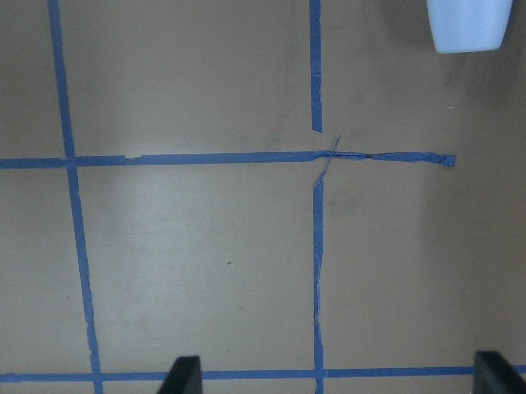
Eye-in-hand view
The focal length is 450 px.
To center on the pale blue-white cup @ (469,1), the arm must translate right.
In my own camera frame, to point at the pale blue-white cup @ (469,1) I have to go up.
